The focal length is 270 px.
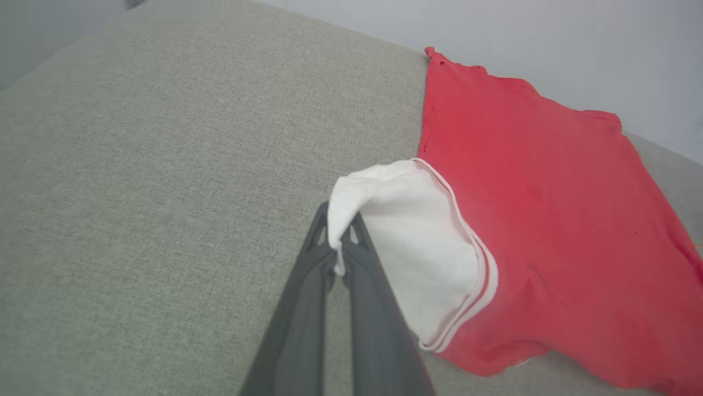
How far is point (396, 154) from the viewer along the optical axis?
256 mm

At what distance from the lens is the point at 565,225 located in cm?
25.8

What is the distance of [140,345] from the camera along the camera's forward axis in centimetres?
15.2

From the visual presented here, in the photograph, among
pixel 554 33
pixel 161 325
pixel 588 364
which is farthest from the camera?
pixel 554 33

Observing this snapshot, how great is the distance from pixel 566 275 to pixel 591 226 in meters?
0.078

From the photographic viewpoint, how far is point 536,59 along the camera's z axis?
57.4 centimetres

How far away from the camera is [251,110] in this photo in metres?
0.252

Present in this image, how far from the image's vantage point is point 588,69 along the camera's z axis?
0.564m

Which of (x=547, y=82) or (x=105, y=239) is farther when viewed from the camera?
(x=547, y=82)

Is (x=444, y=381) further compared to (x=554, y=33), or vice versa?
(x=554, y=33)

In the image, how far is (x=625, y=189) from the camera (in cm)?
31.4

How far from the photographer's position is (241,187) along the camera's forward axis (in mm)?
207

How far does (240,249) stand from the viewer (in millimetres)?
186

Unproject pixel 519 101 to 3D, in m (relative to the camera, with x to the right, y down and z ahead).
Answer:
(0.243, -0.126, 0.381)

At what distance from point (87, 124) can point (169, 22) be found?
185mm

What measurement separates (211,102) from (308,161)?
0.112 metres

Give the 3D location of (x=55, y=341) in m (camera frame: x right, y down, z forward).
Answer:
(-0.172, 0.089, 0.145)

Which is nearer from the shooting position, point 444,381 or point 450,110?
point 444,381

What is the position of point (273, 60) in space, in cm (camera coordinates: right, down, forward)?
(-8.7, -14.7, 30.6)

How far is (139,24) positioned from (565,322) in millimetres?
526

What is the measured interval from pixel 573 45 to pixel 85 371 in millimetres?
836

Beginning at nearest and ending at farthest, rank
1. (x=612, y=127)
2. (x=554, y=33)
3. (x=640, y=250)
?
(x=640, y=250)
(x=612, y=127)
(x=554, y=33)

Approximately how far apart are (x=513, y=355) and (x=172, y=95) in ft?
1.146
